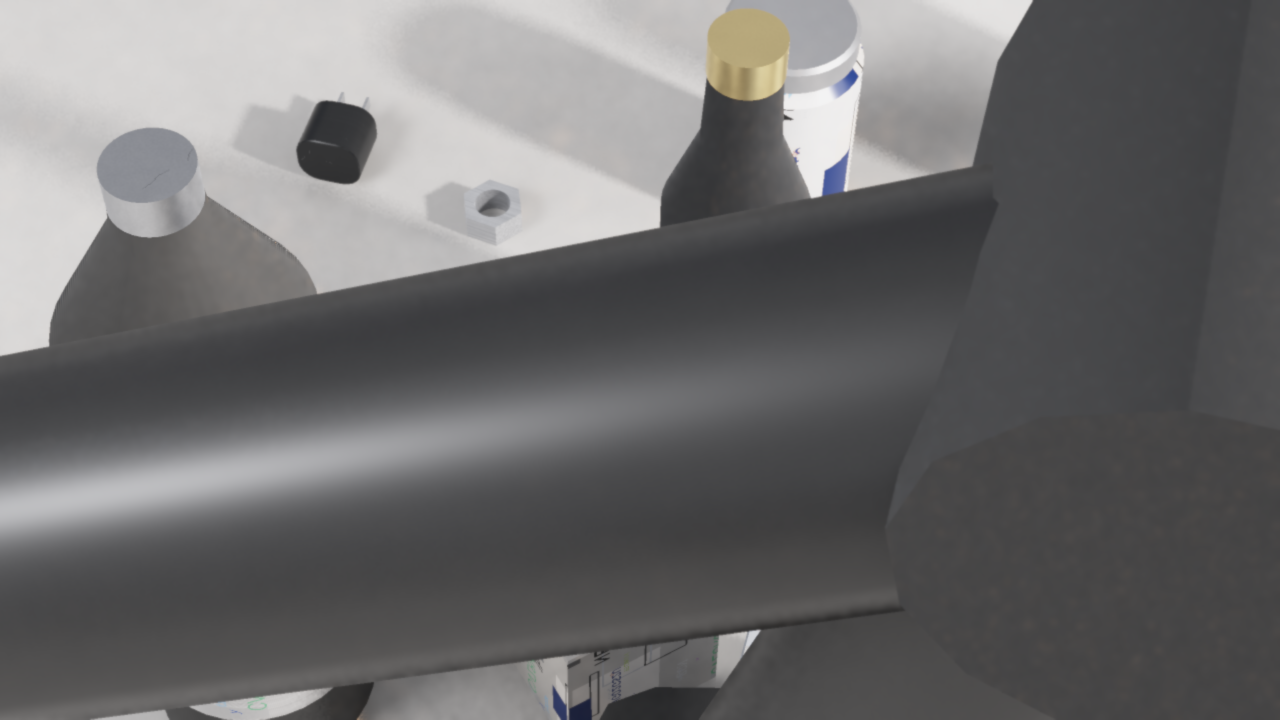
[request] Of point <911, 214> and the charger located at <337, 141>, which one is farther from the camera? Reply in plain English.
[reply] The charger located at <337, 141> sits farther back.
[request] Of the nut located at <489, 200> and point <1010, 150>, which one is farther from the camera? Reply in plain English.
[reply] The nut located at <489, 200> sits farther back.
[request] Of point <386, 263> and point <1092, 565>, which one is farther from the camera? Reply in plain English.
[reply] Point <386, 263> sits farther back.
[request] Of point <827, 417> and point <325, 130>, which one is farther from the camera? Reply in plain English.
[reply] Point <325, 130> sits farther back.
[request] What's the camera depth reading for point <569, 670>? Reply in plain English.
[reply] 86.4 centimeters from the camera.
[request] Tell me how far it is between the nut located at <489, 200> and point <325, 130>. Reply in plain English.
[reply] Around 8.3 centimeters.
